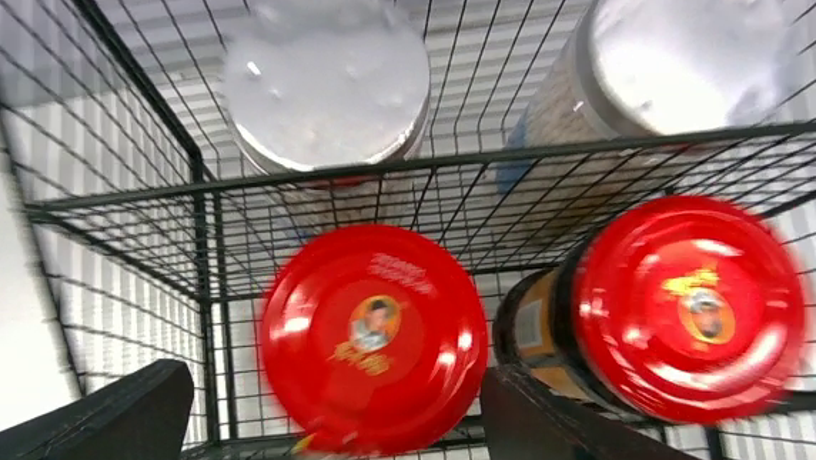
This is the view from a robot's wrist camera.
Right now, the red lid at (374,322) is 0.018 meters from the gripper tips.
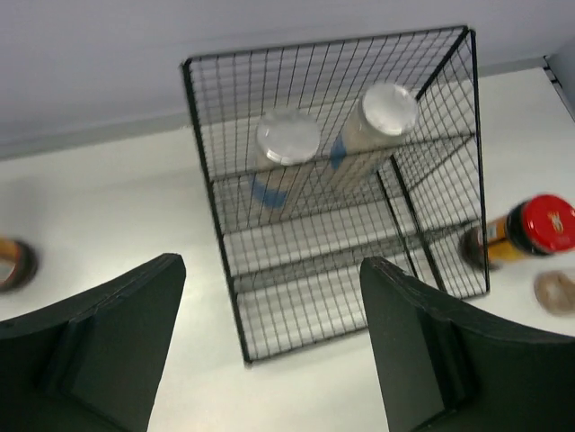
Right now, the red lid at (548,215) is 0.364 meters from the gripper tips.
